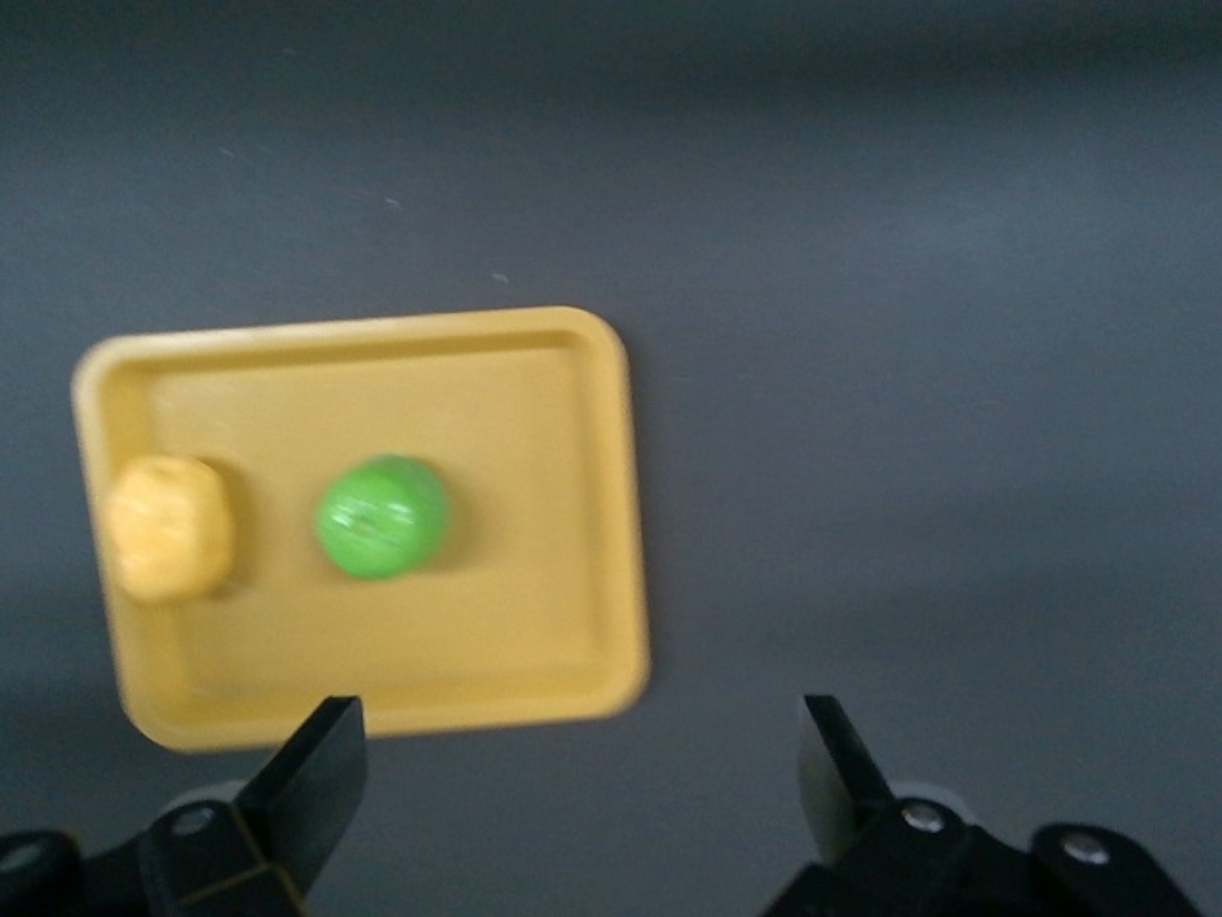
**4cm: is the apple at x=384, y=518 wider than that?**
Yes.

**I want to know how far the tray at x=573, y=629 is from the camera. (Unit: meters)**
0.504m.

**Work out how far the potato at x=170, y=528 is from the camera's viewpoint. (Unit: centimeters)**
44.0cm.

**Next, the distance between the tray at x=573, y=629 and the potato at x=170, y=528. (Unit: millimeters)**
258mm.

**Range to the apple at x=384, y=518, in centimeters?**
43.1cm.

